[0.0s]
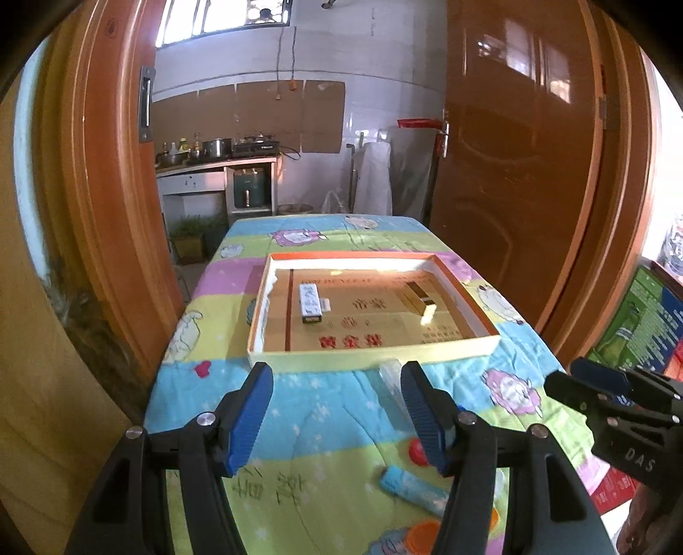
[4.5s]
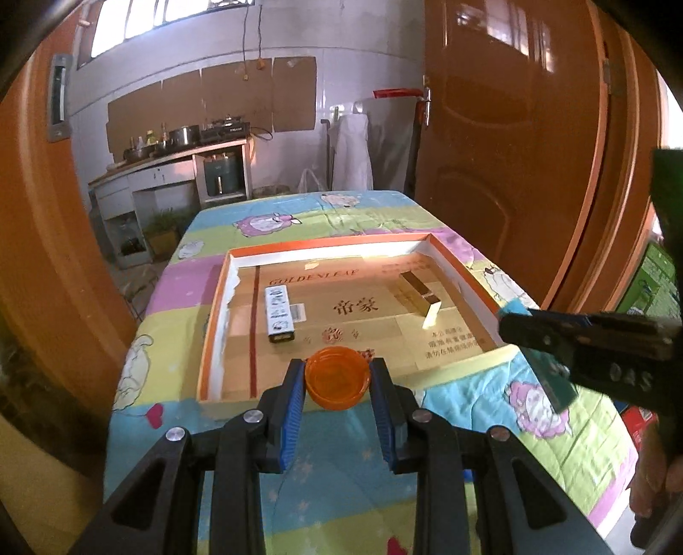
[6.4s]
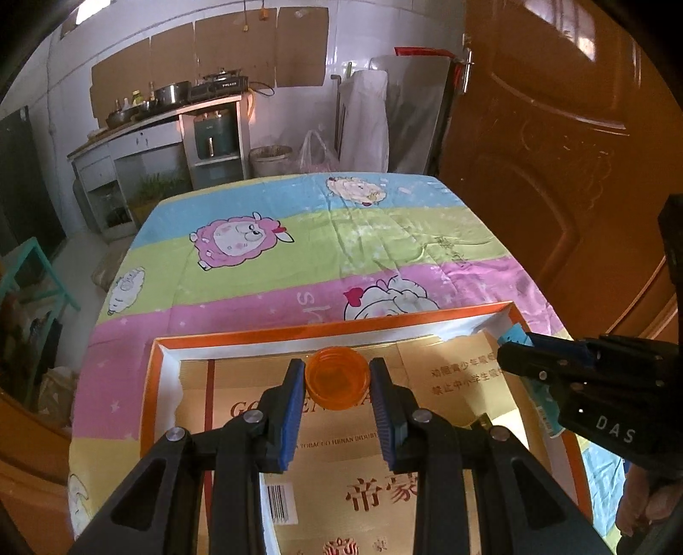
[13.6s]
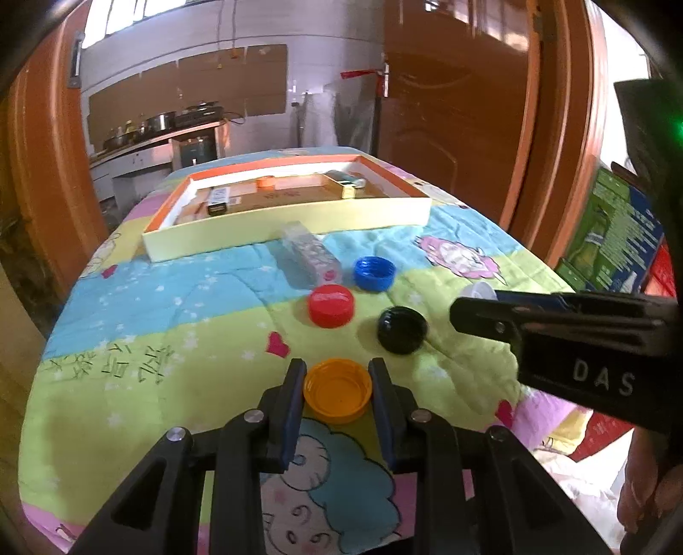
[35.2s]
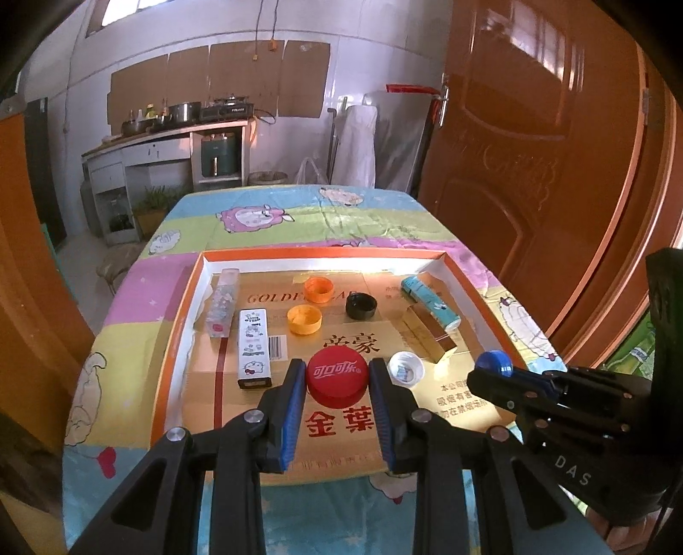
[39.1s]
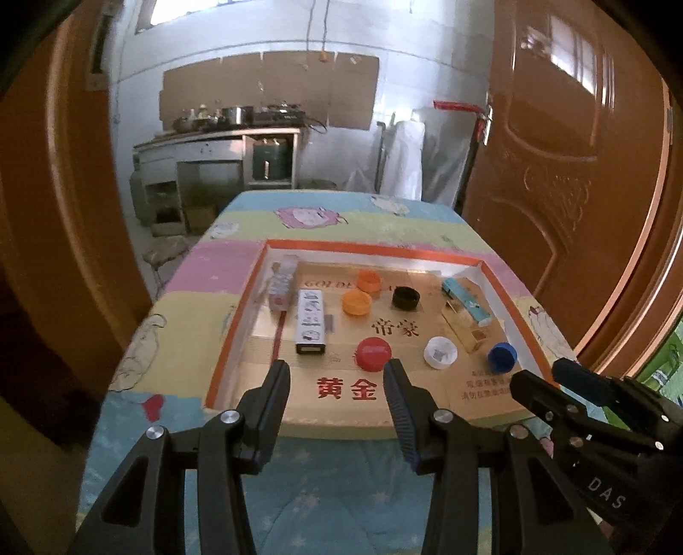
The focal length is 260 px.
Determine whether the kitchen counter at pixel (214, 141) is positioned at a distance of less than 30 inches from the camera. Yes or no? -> no
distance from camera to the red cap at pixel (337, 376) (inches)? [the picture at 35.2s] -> 4.5 inches
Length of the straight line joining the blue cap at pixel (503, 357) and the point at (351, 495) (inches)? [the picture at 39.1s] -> 7.2 inches
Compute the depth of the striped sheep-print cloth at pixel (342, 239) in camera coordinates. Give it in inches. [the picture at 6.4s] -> 11.6 inches
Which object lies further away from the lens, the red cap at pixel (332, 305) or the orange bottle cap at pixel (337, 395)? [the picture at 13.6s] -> the red cap
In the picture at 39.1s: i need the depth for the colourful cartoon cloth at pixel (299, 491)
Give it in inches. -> 5.4 inches
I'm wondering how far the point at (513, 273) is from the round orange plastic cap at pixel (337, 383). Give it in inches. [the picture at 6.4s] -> 11.4 inches
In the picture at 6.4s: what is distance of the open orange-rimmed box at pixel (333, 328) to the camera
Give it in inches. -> 7.0 inches
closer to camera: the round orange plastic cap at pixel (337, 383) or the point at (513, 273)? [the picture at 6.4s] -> the round orange plastic cap at pixel (337, 383)
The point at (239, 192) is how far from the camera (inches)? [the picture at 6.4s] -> 14.7 inches
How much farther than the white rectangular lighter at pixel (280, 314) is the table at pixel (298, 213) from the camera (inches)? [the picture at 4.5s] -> 10.3 inches
